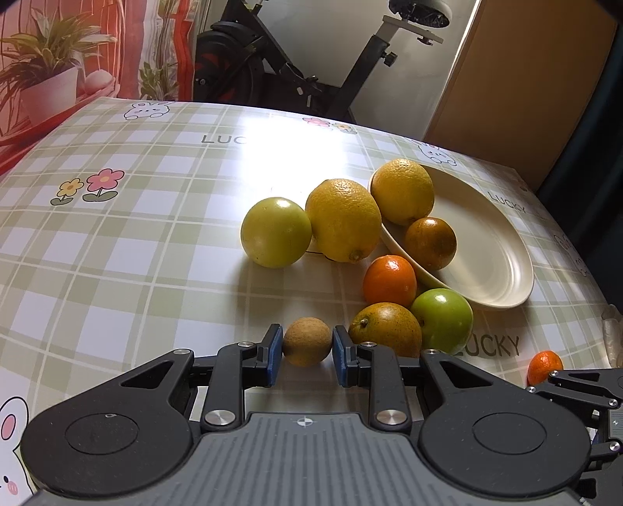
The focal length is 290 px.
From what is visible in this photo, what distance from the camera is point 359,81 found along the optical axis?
0.831 meters

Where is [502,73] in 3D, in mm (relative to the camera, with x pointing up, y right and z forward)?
(396, 412, 406)

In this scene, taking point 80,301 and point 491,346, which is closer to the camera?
point 80,301

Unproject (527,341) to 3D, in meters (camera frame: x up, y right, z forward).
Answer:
(-0.073, 0.208, 0.206)

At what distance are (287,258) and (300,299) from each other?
3.0 cm

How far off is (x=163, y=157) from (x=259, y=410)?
26.0cm

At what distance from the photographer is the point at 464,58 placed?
1.398 feet

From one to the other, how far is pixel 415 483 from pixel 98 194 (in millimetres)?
293

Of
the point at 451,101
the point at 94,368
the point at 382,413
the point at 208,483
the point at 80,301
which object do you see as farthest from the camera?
the point at 451,101

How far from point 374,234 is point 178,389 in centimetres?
15.8

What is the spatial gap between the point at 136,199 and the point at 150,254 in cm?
6.9

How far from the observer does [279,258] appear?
181 millimetres

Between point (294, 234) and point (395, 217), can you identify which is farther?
point (395, 217)

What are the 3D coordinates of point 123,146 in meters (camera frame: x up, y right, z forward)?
(0.135, -0.210, 0.270)

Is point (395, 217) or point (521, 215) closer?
point (395, 217)

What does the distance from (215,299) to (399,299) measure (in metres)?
0.118

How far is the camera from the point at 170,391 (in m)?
0.067

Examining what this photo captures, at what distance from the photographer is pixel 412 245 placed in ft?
0.702

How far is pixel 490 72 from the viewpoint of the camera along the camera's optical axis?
1.375ft

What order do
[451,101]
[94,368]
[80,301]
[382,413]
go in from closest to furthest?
[382,413] < [94,368] < [80,301] < [451,101]

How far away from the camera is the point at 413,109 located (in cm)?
118.5

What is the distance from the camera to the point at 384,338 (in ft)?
0.476

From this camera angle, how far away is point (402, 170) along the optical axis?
0.747 feet
